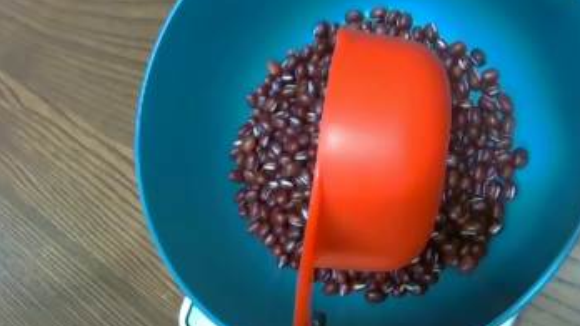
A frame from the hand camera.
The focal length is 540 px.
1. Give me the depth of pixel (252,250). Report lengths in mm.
That's 232 millimeters.
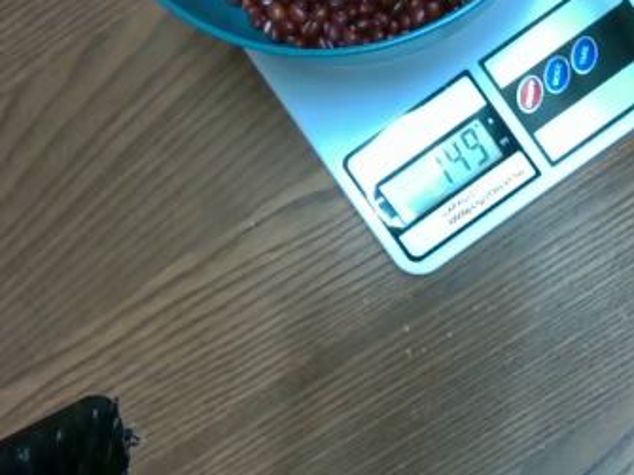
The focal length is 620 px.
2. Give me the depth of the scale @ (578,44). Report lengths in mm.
That's 246 millimeters.
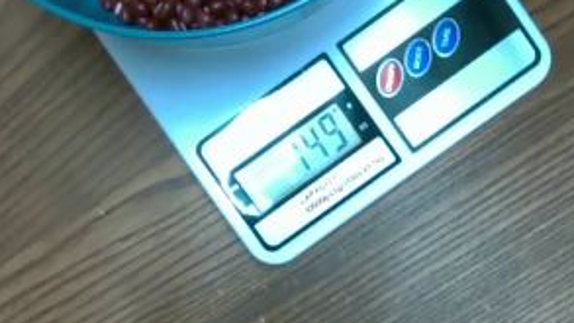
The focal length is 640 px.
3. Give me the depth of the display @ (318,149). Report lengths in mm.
That's 268 millimeters.
